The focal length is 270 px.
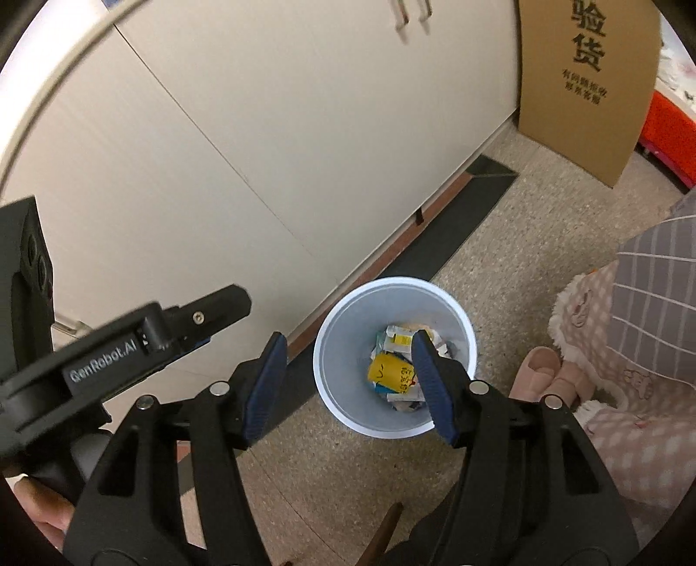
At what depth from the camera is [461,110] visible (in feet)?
1.760

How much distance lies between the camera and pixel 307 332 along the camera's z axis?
2.258ft

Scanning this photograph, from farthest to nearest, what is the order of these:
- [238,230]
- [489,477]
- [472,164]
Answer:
1. [472,164]
2. [238,230]
3. [489,477]

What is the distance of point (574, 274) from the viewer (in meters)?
0.521

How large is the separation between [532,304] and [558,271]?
13.0 cm

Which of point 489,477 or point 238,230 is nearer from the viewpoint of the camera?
point 489,477

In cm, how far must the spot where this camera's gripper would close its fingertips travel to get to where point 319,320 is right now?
57.7

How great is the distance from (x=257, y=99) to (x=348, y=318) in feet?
1.206

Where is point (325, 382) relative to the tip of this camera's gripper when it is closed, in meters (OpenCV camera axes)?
(-0.038, 0.141, 0.258)

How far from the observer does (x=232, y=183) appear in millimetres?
324

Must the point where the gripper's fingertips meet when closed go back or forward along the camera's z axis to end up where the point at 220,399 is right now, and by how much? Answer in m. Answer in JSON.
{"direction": "back", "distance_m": 0.060}

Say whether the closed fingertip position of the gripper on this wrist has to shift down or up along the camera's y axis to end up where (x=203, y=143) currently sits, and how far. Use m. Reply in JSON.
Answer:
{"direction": "up", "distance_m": 0.187}

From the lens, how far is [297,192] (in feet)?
1.333

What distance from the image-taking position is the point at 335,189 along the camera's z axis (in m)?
0.454

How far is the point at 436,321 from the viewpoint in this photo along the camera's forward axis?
0.483m

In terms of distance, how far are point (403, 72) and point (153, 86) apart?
0.391 m

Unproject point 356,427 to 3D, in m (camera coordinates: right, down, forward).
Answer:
(0.011, 0.225, 0.331)

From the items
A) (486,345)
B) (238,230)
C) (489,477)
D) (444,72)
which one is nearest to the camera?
(489,477)

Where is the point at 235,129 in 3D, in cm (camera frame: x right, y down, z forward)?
(-14.0, -17.2, 27.8)

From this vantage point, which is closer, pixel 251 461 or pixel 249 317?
pixel 249 317

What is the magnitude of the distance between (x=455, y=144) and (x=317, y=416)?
0.786 m

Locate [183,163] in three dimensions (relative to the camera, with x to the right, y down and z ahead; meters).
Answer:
(-0.199, -0.126, 0.260)

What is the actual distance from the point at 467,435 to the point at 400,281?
0.352 meters

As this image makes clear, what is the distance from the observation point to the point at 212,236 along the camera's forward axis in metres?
0.350

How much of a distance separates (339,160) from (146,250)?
0.329 meters

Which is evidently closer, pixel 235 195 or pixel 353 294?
pixel 235 195

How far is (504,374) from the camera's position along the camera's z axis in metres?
0.501
